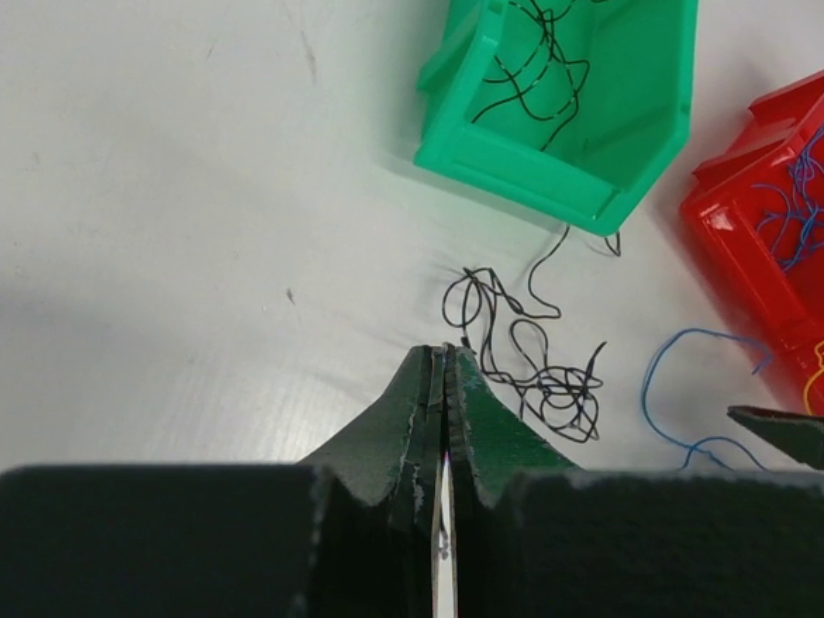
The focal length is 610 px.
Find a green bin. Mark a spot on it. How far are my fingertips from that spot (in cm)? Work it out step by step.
Where the fingertips would meet: pixel (445, 362), depth ~ 14.9 cm
Green bin: pixel (516, 164), depth ~ 30.1 cm
Forward = object depth - fingertip depth = 30.1 - 14.9 = 15.2 cm
Right of the fingertips ~ 3.3 cm
Down from the fingertips ~ -7.9 cm
Straight-line distance = sqrt(forward**2 + right**2 + down**2) = sqrt(15.2**2 + 3.3**2 + (-7.9)**2) = 17.4 cm
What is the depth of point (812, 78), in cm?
41.5
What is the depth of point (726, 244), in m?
0.377
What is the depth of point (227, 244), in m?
0.273
